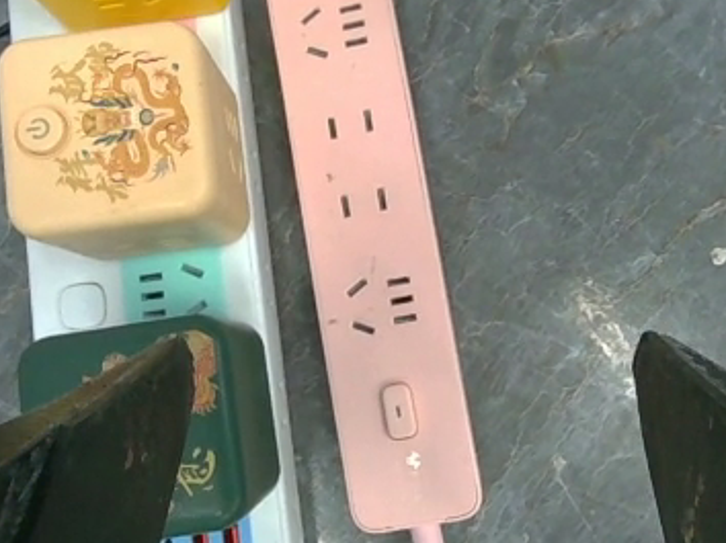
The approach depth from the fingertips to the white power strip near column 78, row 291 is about 8.3 centimetres.
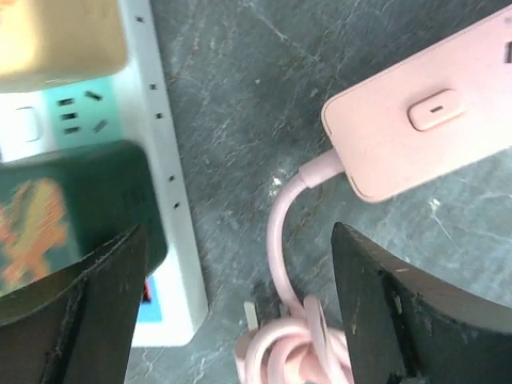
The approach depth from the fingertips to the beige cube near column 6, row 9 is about 2.9 centimetres.
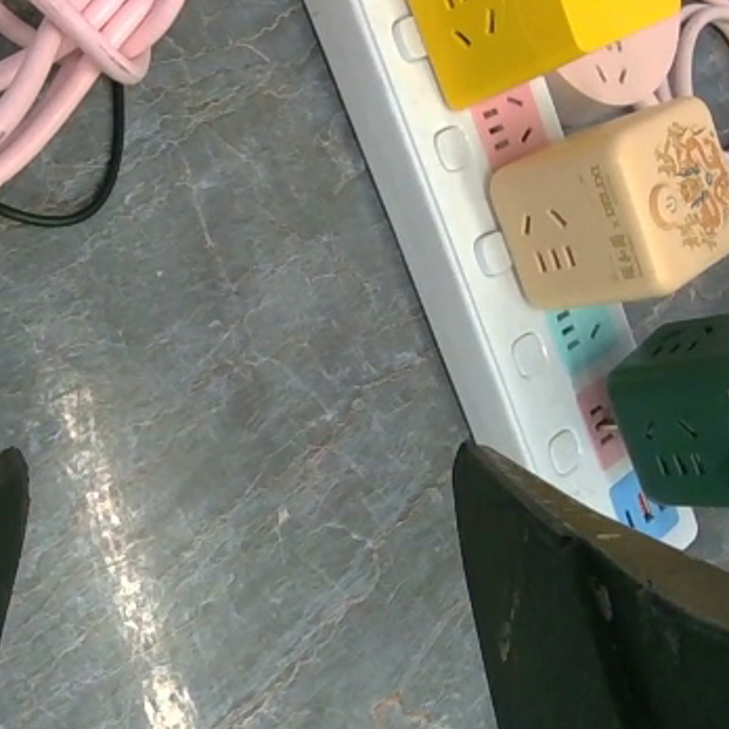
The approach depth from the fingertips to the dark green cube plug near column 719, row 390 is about 8.4 centimetres.
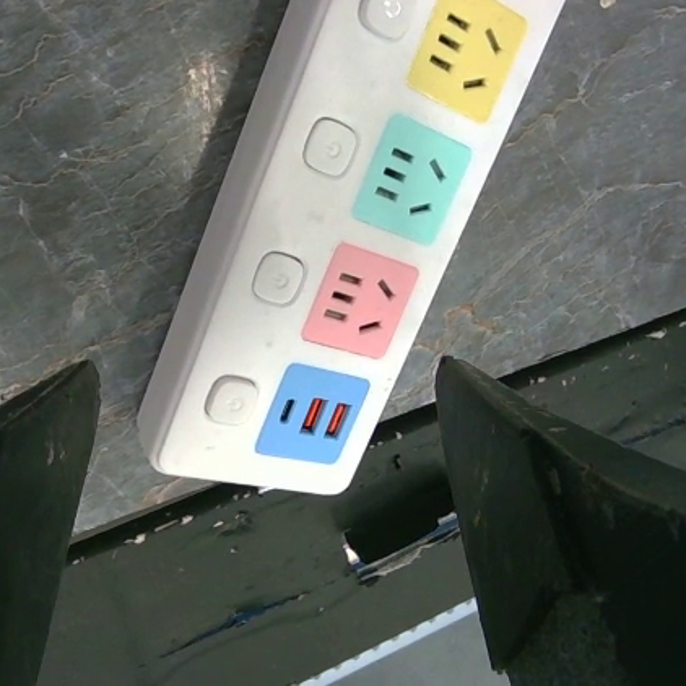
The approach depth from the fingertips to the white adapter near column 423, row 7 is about 10.0 centimetres.
